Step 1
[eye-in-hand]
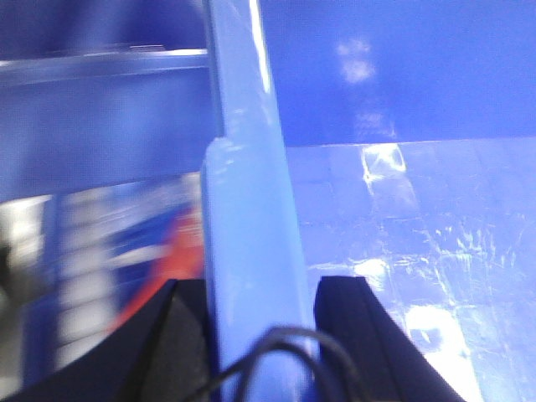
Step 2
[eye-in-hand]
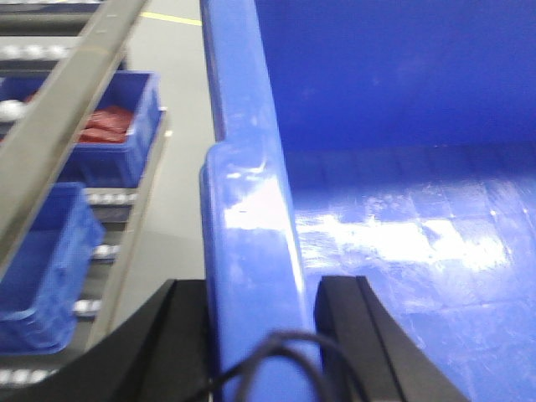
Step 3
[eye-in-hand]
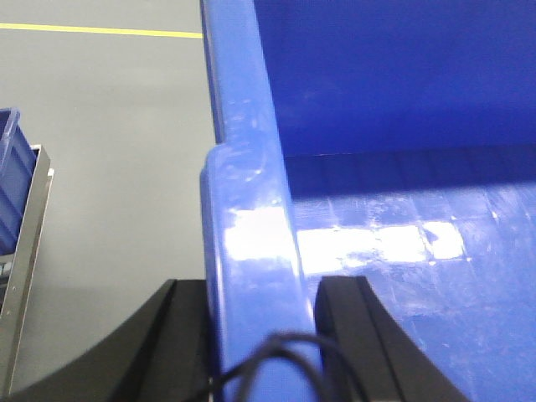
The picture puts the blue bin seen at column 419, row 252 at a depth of 28.7 centimeters.
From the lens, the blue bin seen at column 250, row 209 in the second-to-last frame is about 11.0 centimeters away.
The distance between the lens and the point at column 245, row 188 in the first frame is 10.6 centimeters.
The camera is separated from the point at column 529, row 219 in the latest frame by 34.7 centimeters.
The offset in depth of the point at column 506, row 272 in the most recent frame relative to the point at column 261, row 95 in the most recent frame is 20.9 centimeters.
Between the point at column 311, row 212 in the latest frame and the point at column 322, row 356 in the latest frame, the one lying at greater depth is the point at column 311, row 212 in the latest frame.
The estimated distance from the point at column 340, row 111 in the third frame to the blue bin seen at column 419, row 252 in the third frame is 11.2 centimeters.
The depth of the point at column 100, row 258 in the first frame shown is 45.8 centimeters.
